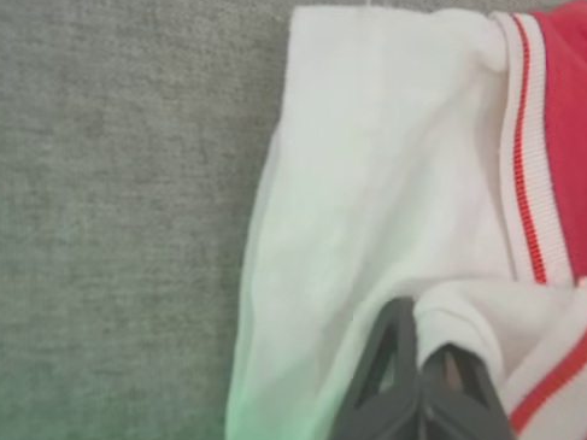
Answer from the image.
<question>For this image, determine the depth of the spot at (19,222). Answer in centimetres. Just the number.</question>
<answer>10.4</answer>
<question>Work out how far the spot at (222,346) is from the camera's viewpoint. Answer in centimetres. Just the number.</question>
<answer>10.9</answer>
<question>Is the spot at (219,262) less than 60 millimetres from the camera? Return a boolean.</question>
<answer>false</answer>
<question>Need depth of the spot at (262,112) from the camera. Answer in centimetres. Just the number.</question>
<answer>12.5</answer>
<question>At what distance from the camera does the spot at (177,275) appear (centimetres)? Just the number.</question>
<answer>11.0</answer>
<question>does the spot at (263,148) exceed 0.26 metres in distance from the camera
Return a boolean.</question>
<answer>false</answer>
